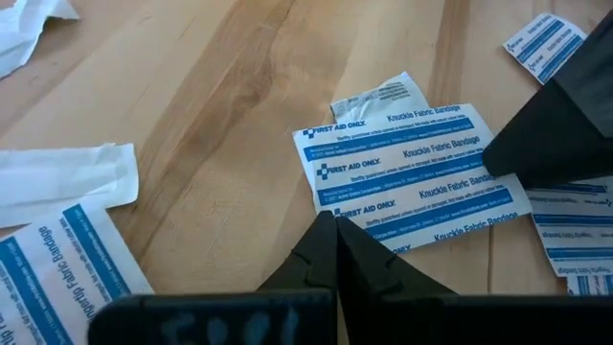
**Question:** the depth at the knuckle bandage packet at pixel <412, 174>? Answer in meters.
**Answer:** 0.124

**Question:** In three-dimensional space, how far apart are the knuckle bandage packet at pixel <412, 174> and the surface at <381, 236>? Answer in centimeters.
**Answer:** 2.9

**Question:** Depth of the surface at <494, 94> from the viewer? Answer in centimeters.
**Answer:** 16.4

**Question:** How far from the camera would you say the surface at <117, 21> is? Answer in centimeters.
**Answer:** 11.4

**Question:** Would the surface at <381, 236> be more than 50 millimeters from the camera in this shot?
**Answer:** Yes.

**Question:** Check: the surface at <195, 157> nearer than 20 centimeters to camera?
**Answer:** Yes.

